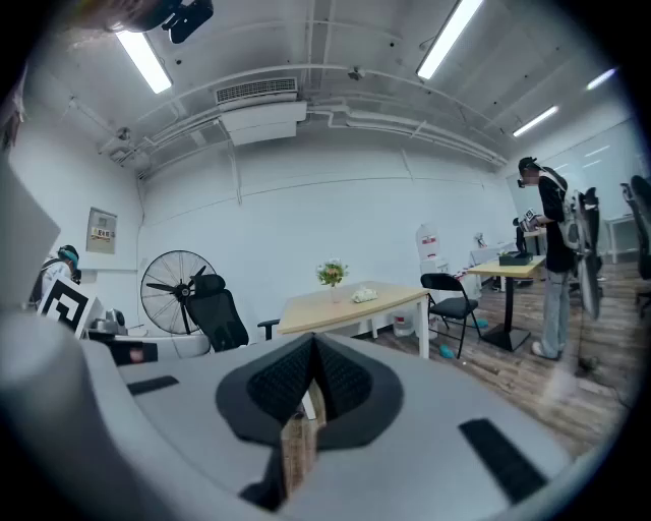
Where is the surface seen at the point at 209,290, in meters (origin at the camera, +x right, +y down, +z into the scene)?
(-0.876, 0.244, 1.053)

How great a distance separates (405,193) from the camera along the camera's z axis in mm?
2009

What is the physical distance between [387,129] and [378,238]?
1.564 m

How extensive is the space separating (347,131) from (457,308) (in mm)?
2734

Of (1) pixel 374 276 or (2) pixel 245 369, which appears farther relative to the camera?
(1) pixel 374 276

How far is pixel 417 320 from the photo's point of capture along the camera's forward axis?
1533 millimetres

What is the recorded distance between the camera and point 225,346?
96.9cm

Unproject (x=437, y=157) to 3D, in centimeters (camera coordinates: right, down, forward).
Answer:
(223.1, -194.0, 216.6)

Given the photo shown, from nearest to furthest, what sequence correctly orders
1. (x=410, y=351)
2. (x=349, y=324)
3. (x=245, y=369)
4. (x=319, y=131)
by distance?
(x=245, y=369) < (x=349, y=324) < (x=410, y=351) < (x=319, y=131)

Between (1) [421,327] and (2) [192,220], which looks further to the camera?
(2) [192,220]

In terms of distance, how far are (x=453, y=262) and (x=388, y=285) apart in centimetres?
173.5

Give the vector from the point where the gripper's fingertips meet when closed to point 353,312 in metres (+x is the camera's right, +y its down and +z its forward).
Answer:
(0.192, 0.241, 0.707)

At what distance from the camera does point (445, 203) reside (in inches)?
82.58

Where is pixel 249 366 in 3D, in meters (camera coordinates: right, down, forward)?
(-0.036, 0.054, 0.065)

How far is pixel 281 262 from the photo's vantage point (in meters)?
1.749

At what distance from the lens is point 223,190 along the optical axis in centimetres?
171.0

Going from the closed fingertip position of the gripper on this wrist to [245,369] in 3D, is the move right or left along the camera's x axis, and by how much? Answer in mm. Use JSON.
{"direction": "left", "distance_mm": 29}

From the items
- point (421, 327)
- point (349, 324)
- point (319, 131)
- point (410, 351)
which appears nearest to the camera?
point (349, 324)

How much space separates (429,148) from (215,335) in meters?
4.081

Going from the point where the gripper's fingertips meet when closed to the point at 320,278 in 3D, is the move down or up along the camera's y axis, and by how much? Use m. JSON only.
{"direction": "down", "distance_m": 0.091}

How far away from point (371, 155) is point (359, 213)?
3.364ft

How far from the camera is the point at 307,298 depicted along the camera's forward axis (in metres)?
1.485

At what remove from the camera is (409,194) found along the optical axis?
2.018m

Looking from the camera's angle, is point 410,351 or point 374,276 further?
point 374,276

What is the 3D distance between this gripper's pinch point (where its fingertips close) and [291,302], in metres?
1.392

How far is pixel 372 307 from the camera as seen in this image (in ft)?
2.729

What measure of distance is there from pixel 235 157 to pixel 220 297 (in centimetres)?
188.2
